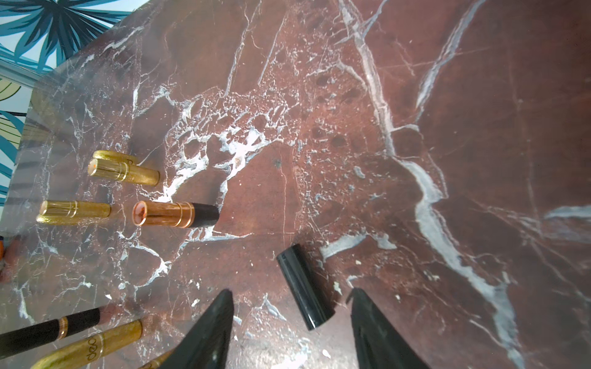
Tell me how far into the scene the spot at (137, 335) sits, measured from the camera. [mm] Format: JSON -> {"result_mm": 212}
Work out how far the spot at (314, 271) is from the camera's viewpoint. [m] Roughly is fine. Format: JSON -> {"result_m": 0.15}
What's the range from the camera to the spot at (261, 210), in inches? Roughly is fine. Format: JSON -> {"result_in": 7}
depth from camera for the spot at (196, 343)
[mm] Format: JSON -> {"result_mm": 64}
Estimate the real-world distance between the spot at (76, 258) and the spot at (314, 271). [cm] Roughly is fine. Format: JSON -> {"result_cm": 36}
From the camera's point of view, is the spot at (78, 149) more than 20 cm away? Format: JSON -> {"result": true}
